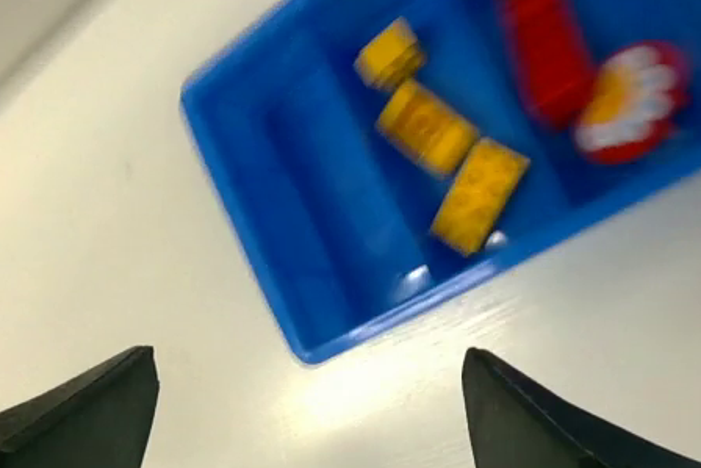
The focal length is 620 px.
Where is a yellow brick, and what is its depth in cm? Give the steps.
Pixel: (417, 121)
Opposite edges: (390, 101), (461, 157)
Size in pixels = √((461 − 390)² + (157 − 101)²) = 90 px
Actual size ≈ 5.9 cm
Distance from the camera = focal length × actual size / size in pixels = 620 × 5.9 / 90 = 40.6 cm
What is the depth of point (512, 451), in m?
0.110
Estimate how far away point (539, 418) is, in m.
0.098
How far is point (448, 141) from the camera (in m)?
0.379
